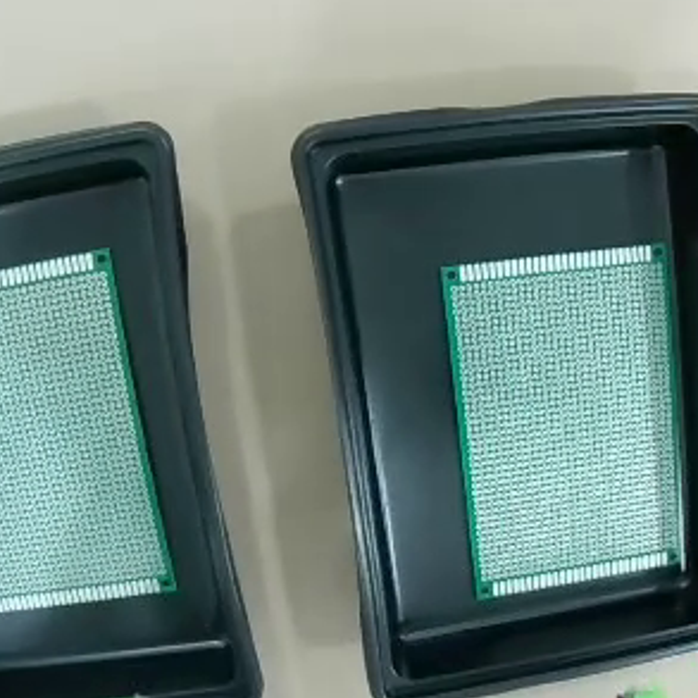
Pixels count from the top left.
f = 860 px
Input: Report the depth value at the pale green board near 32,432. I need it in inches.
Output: About 10.7 inches from the camera.
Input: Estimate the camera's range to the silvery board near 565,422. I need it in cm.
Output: It's about 29.5 centimeters away.
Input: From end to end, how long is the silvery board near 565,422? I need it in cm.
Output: Estimated 12.0 centimeters.
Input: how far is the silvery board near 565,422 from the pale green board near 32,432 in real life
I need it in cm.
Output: 18.3 centimeters
